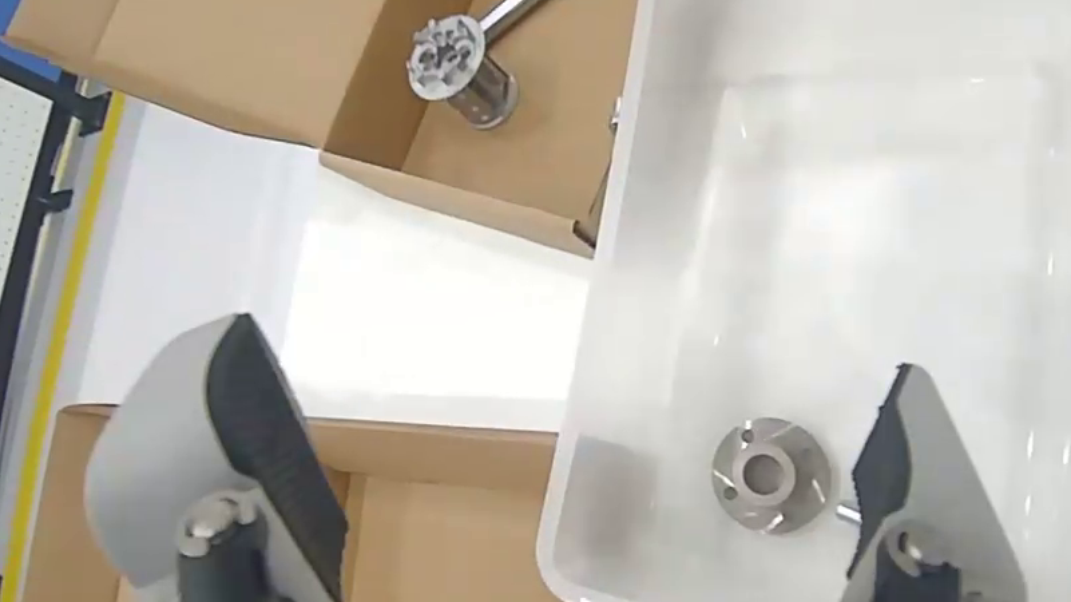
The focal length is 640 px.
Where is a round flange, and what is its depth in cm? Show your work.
Position in the image: (770, 470)
Edge pixels: (711, 475), (830, 475)
Span in pixels = 830 - 711 = 119 px
Physical span ≈ 5.5 cm
Distance = focal length · physical span / span in pixels = 640 · 5.5 / 119 = 29.6 cm
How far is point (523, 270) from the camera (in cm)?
40.1
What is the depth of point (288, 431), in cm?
11.0
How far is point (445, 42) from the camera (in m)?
0.395
